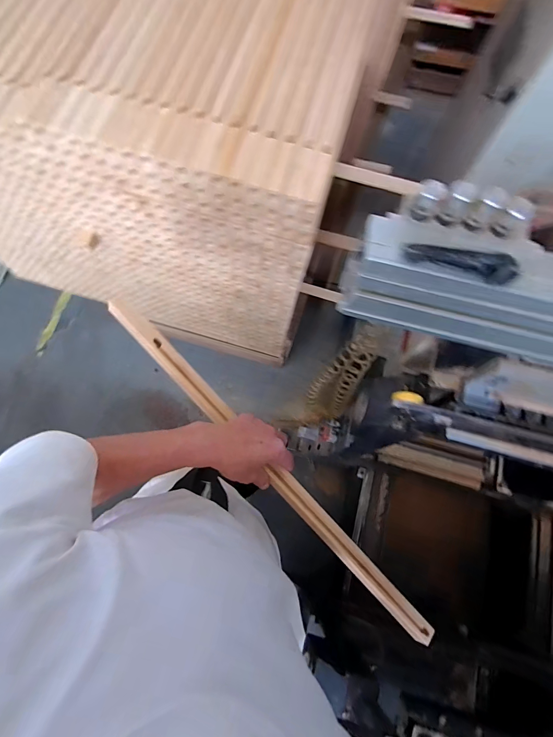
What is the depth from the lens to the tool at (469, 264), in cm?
30.0
